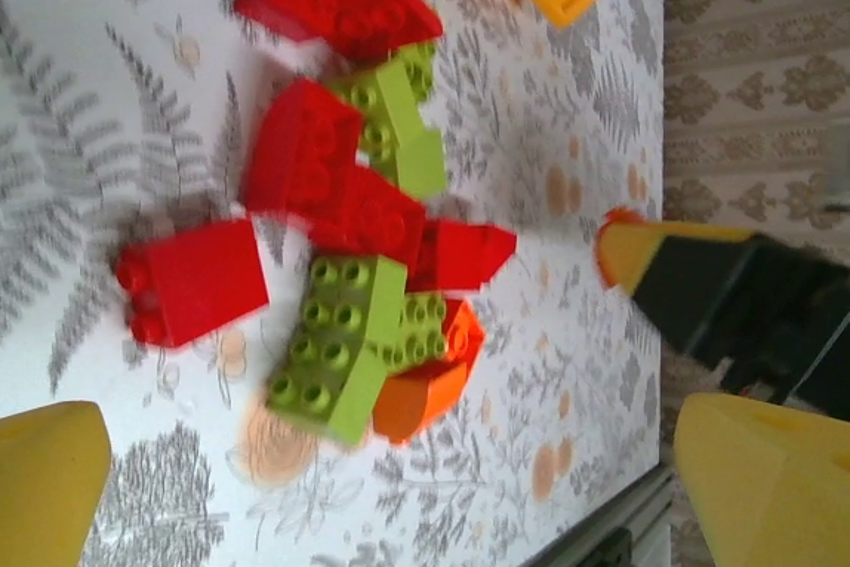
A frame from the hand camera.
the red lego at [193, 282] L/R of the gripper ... left
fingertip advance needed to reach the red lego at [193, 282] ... 0.074 m
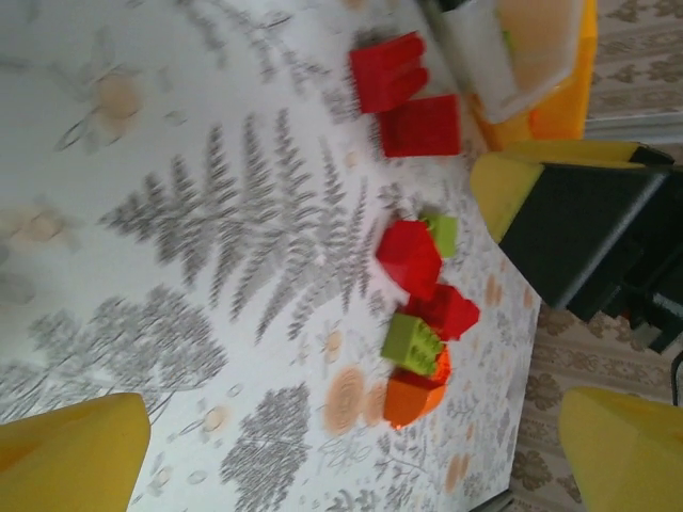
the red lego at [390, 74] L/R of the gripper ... right
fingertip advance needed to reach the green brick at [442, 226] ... 0.213 m
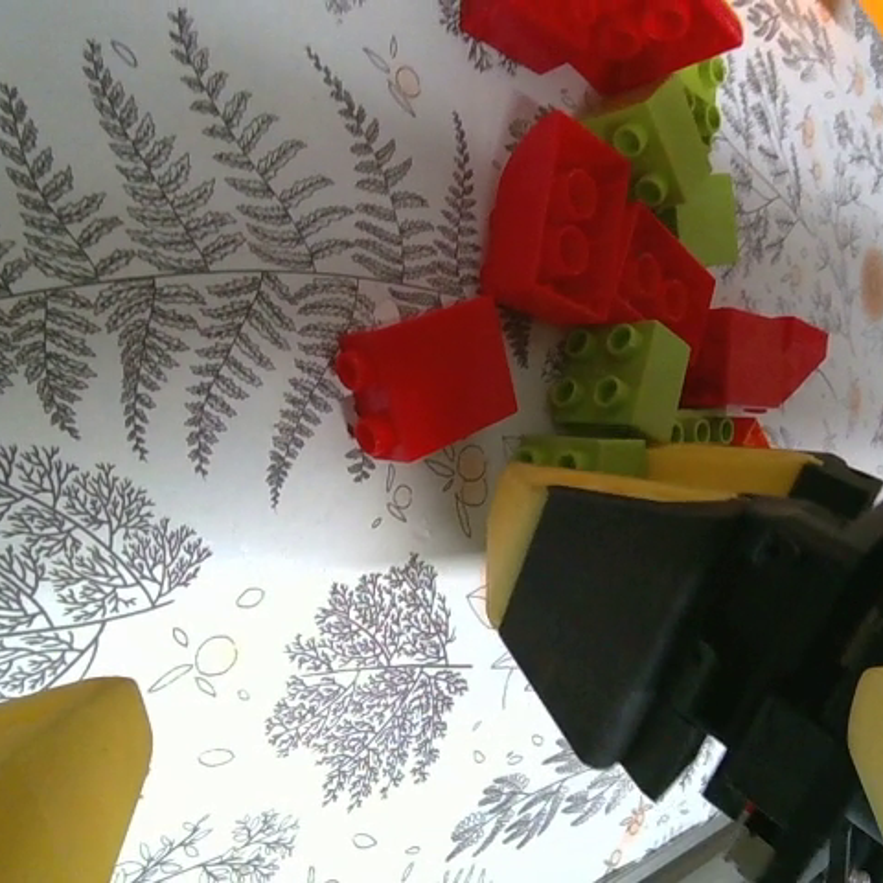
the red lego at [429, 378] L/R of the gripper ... left
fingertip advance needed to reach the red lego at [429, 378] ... 0.089 m
